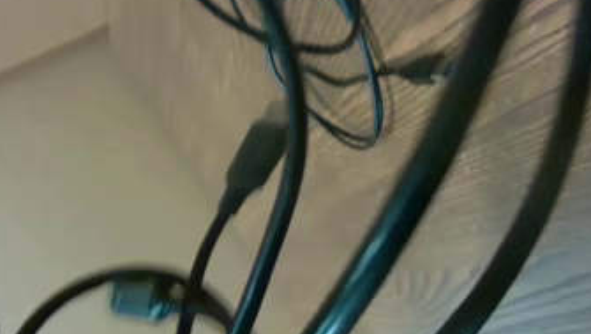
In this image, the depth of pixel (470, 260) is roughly 42.1 centimeters.
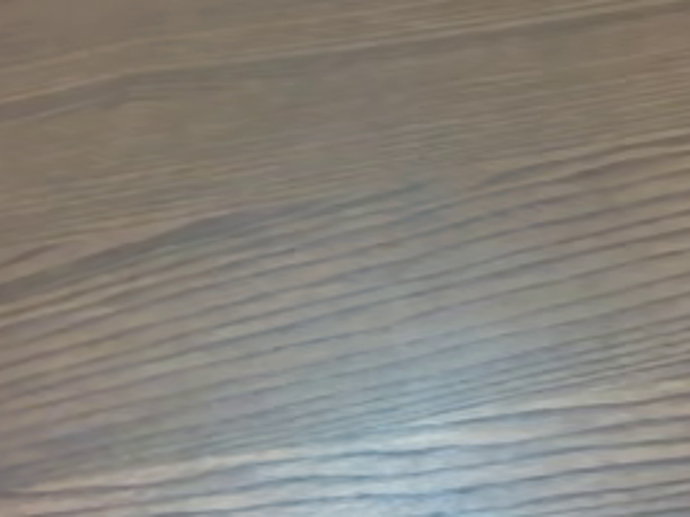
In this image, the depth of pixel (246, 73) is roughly 46.5 centimeters.
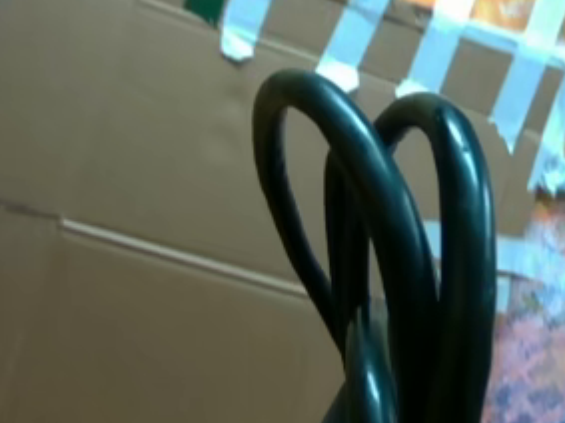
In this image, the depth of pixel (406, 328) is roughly 7.4 centimeters.
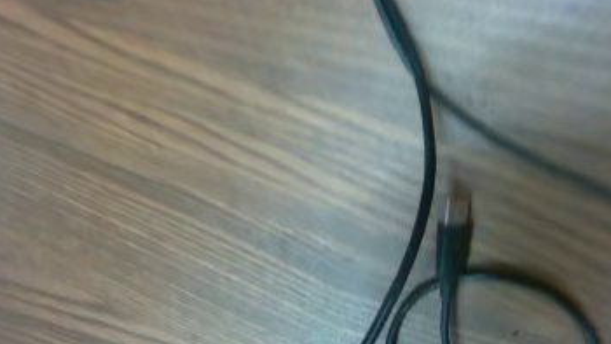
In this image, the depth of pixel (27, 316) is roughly 38.1 centimeters.
